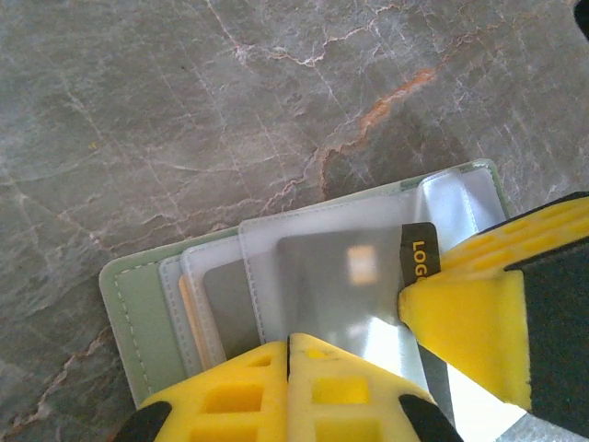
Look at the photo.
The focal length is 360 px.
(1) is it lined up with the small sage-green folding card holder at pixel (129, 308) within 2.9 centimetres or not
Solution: No
